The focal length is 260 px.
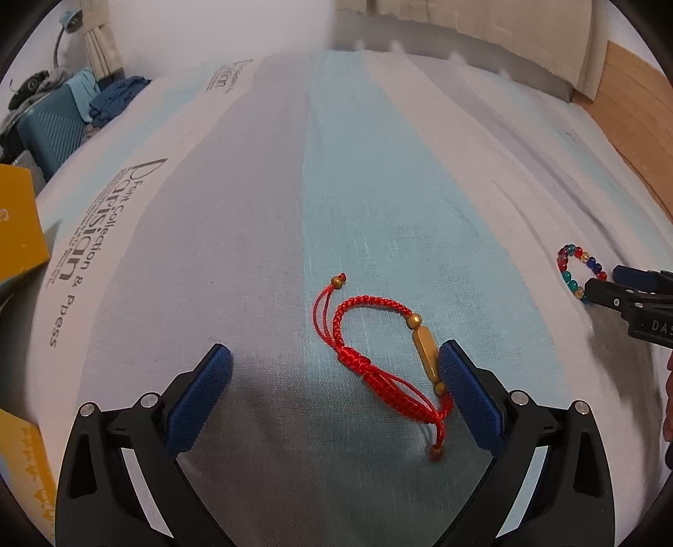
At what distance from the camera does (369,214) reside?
0.575ft

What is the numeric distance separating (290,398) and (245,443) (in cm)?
2.9

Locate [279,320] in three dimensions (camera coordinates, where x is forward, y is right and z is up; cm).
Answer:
(12.5, -2.7, -2.2)

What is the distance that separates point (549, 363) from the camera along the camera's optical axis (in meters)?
0.11

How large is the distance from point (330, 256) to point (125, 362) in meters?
0.14

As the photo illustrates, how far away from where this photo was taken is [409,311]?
125 mm

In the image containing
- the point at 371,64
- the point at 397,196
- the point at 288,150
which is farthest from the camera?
the point at 371,64

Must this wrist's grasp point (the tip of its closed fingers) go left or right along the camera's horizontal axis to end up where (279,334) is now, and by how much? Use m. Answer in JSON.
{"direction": "left", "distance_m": 0.026}

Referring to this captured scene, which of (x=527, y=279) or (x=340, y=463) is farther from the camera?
(x=527, y=279)

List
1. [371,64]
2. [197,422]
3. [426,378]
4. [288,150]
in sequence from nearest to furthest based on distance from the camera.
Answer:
[197,422]
[426,378]
[288,150]
[371,64]

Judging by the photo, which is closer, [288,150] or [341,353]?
[341,353]

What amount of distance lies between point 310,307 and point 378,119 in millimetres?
284

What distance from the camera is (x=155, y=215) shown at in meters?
0.18

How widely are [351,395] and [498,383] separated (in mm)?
61

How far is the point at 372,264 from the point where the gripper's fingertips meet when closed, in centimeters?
5.0

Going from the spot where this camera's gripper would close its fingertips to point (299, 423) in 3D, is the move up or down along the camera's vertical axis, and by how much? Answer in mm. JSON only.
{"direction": "down", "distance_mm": 27}

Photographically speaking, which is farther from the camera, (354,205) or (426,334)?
(354,205)

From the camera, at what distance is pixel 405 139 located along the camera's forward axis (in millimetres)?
260

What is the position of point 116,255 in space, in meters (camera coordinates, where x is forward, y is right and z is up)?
(0.152, -0.175, 0.017)

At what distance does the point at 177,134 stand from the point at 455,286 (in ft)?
1.38

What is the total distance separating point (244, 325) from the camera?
123mm

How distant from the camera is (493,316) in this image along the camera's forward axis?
0.13 meters

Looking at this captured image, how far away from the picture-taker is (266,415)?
0.10 meters

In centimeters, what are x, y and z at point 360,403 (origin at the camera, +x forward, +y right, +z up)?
(10.1, 1.1, -5.4)

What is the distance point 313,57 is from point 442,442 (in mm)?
853

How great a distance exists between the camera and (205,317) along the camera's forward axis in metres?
0.12

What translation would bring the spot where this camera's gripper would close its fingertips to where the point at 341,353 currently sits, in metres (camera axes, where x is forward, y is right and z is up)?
(-0.019, 0.003, 0.001)
